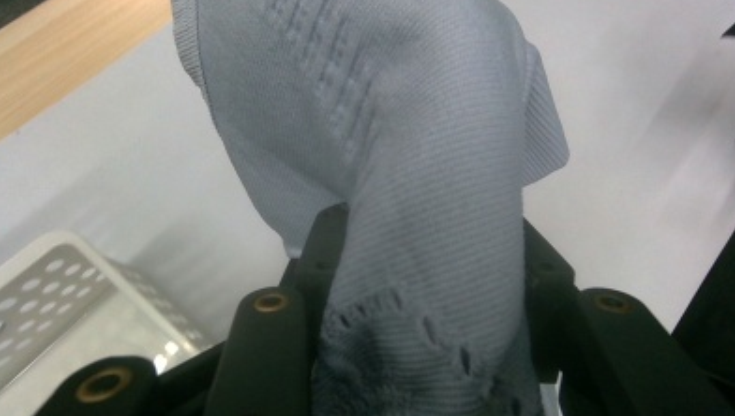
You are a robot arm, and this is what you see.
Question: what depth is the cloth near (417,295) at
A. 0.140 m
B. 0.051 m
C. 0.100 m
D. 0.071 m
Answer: D. 0.071 m

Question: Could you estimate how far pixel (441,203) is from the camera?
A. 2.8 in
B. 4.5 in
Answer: A. 2.8 in

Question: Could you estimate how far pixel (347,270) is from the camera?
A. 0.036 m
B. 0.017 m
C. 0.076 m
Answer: C. 0.076 m

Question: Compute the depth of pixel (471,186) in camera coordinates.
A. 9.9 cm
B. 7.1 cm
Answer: B. 7.1 cm

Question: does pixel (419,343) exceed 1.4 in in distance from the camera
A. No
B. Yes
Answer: B. Yes

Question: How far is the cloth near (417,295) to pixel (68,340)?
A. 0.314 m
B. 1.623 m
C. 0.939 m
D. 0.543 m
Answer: A. 0.314 m

